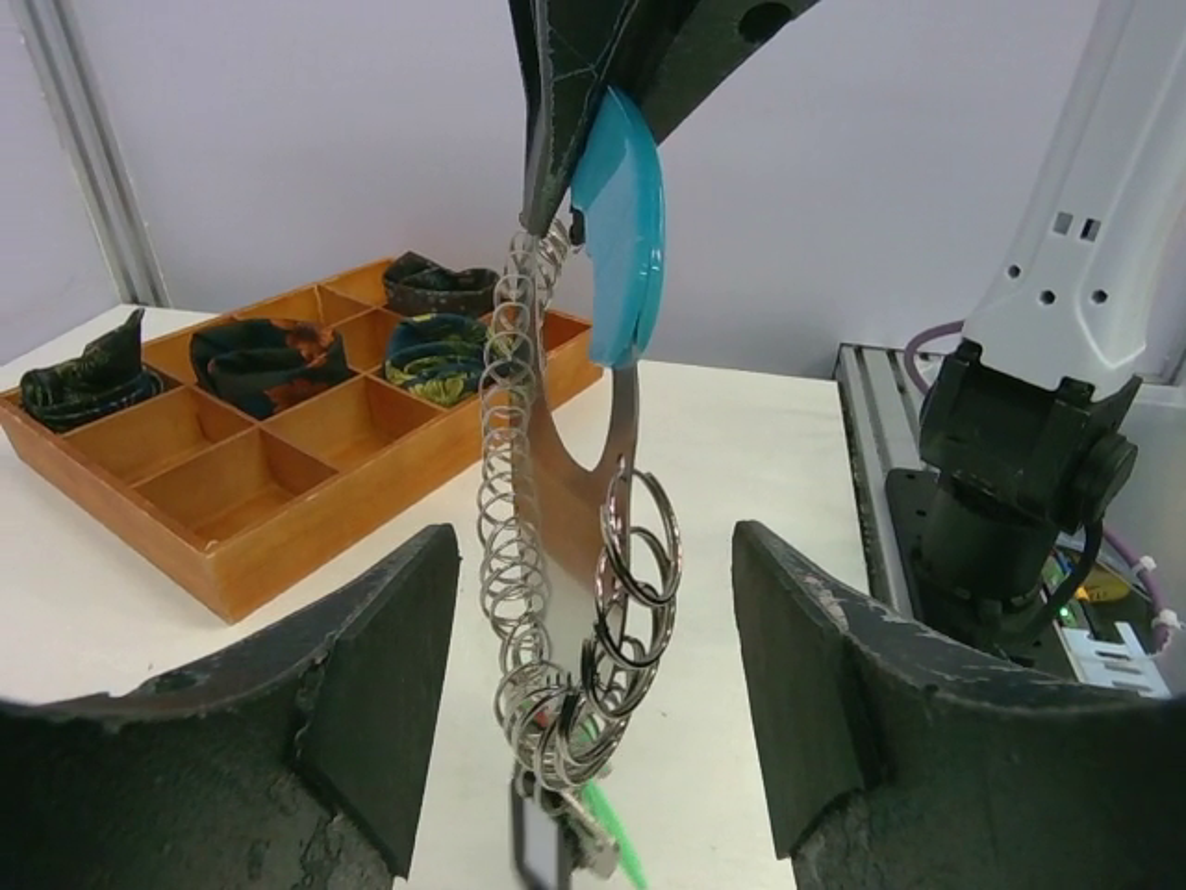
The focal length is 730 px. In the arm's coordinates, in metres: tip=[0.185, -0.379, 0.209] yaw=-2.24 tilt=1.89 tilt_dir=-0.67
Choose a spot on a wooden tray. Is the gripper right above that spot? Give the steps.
Wooden tray: at (236, 501)
Spot straight below the gripper: (592, 537)
Offset right in the image ≈ -0.229 m
Offset up in the image ≈ 0.254 m
Image right, in the arm's axes = (cos(yaw), sin(yaw)) = (cos(-2.24), sin(-2.24)) = (-0.620, -0.784)
Image up, in the arm's axes = (-sin(yaw), cos(yaw)) = (0.784, -0.620)
Move = offset right * image right + offset up * image up = -0.229 * (-0.620, -0.784) + 0.254 * (0.784, -0.620) = (0.341, 0.022) m
New position = tip + move = (0.185, -0.379) + (0.341, 0.022) = (0.526, -0.357) m
Length of the move = sqrt(0.341^2 + 0.022^2) = 0.342 m
Lined up (within 0.02 m)? 0.342 >= 0.02, so no
